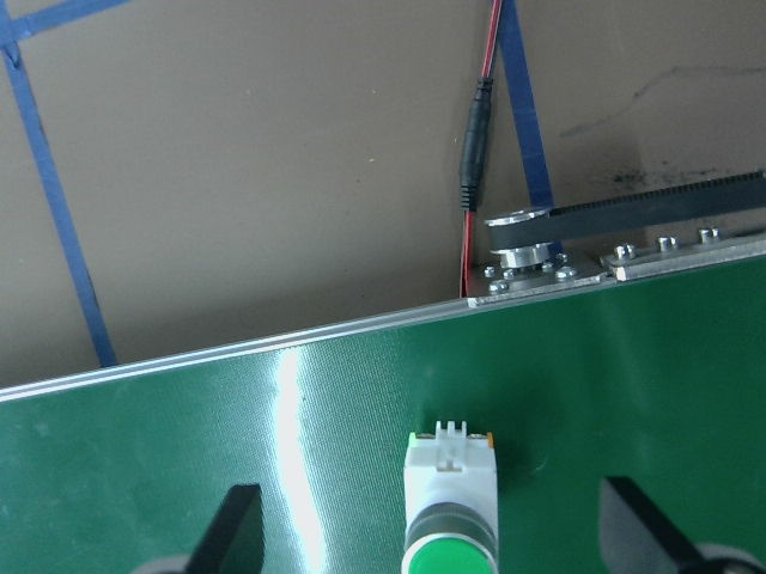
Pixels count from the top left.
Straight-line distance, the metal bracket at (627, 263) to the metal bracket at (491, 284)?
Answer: The straight-line distance between the metal bracket at (627, 263) and the metal bracket at (491, 284) is 0.048 metres.
